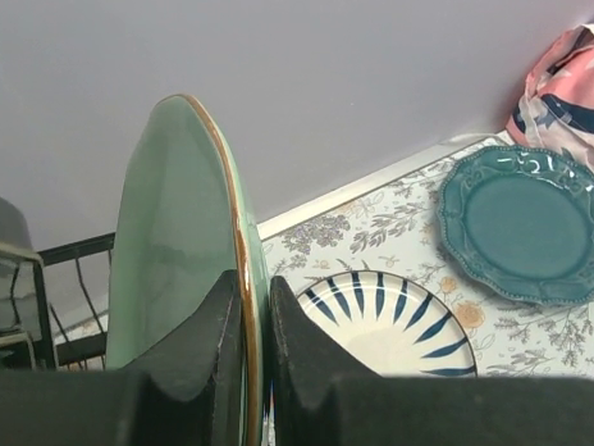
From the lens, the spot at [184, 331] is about 9.6 centimetres away.
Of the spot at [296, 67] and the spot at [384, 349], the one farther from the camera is the spot at [384, 349].
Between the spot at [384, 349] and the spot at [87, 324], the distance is 32.1 centimetres.
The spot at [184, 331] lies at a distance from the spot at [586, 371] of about 53.7 centimetres.
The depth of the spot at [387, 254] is 57.8 centimetres.
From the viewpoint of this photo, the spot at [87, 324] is 53.8 centimetres away.
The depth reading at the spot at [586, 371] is 51.7 centimetres.
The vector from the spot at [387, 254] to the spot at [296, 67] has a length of 24.4 centimetres.
